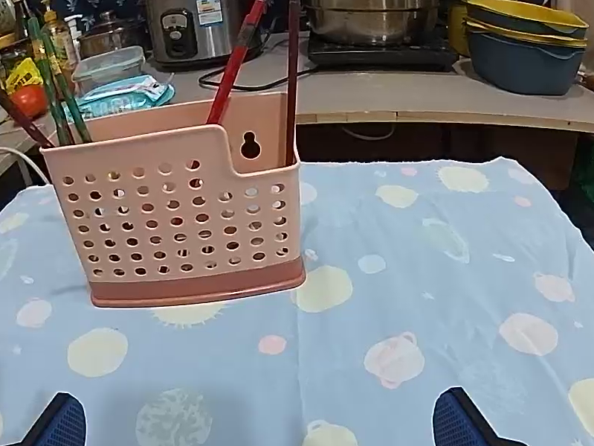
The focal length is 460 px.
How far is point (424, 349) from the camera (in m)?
0.306
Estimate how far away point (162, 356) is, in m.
0.326
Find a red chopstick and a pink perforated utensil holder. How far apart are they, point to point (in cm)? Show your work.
Red chopstick: at (259, 5), depth ≈ 29.7 cm
Pink perforated utensil holder: at (177, 207), depth ≈ 32.5 cm
Offset in the image plane ≈ 16.0 cm
Depth offset = 32.5 − 29.7 = 2.8 cm
Distance = √(offset in the image plane² + depth offset²) = √(16.0² + 2.8²) = 16.2 cm
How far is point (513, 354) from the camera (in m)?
0.291
